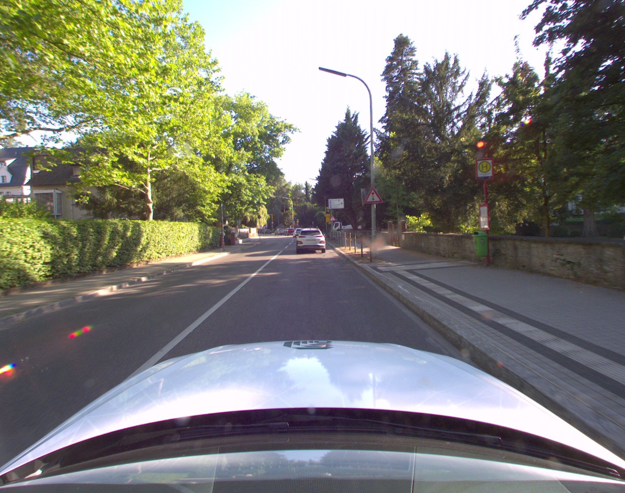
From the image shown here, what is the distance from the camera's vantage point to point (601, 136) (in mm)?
7056

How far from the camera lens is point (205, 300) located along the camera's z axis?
639 centimetres

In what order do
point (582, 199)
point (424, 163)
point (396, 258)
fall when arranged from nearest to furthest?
point (582, 199), point (396, 258), point (424, 163)

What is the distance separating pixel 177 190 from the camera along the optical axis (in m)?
23.3

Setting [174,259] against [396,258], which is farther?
[174,259]

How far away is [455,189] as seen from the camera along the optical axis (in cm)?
1244

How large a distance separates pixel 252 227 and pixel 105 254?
4971 centimetres

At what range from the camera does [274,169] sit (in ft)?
119

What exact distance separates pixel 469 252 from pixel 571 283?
164 inches

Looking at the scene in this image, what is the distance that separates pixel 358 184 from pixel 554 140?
29.2 meters

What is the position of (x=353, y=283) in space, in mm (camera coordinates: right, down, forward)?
(1079, 985, 8057)

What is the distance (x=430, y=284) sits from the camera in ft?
22.3

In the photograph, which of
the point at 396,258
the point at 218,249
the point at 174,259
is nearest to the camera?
the point at 396,258

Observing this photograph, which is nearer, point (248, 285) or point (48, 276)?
point (248, 285)

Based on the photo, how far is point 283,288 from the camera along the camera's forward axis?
7.50 metres

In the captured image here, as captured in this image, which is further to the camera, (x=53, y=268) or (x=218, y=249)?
(x=218, y=249)

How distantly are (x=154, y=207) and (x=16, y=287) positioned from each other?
48.8ft

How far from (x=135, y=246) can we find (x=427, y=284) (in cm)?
1185

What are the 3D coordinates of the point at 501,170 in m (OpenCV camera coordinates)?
(6.88, -2.76, 10.87)

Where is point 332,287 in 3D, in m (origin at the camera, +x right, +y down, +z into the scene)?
(0.49, 1.02, 7.52)

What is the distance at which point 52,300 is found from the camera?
6.67 meters

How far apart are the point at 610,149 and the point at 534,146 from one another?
3.02m

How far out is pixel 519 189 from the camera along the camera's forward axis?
38.1 ft
